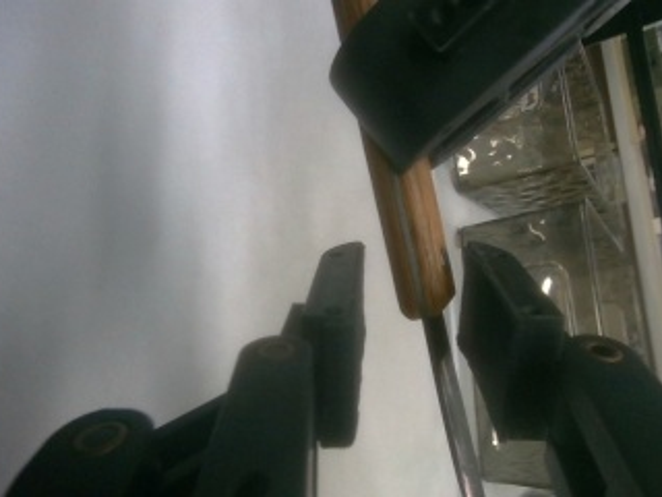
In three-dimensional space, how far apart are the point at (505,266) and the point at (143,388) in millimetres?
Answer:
distance from the point at (505,266) to the point at (143,388) is roughly 89 millimetres
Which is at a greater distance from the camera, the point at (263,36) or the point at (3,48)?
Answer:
Of the point at (263,36) and the point at (3,48), the one farther from the camera is the point at (263,36).
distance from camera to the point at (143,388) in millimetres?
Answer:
The photo places the point at (143,388) at a depth of 113 millimetres.
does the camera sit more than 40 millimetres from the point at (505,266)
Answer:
yes
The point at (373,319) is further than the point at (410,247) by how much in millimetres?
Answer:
The point at (373,319) sits deeper in the scene than the point at (410,247), by 108 millimetres.
